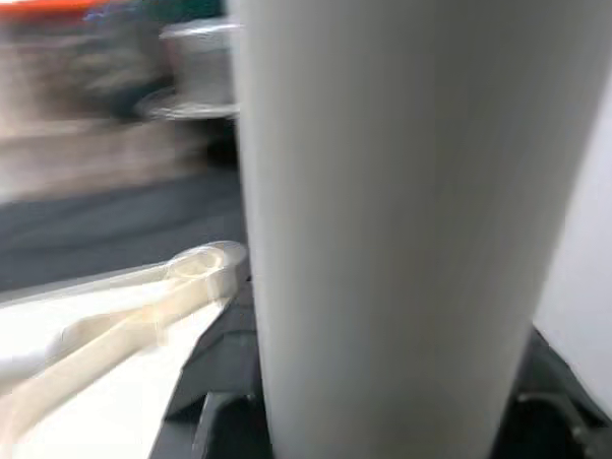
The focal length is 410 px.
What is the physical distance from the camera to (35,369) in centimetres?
27.1

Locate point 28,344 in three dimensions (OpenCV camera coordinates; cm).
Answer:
(-18.8, 7.8, 27.9)

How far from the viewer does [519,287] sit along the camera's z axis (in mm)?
52

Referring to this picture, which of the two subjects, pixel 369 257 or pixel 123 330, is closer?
pixel 369 257

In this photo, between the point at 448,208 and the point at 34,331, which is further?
the point at 34,331

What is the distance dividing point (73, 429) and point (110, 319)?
2.98 inches

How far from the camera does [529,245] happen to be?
49 mm

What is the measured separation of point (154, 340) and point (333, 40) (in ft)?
1.00

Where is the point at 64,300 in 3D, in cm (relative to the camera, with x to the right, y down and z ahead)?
(-20.1, 5.9, 34.2)

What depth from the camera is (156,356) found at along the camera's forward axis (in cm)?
29.4

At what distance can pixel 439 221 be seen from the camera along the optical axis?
0.05m

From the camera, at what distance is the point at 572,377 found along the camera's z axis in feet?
0.21

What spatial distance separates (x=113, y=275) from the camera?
386mm

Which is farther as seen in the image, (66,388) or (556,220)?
(66,388)

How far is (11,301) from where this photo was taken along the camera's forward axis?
0.35 metres

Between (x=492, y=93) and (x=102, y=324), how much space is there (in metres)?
0.32

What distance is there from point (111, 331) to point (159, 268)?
79 mm

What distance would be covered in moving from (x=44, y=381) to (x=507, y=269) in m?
0.31

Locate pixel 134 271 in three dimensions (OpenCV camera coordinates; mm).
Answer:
(-162, 40, 387)

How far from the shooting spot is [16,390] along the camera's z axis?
264mm

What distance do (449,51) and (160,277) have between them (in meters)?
0.34
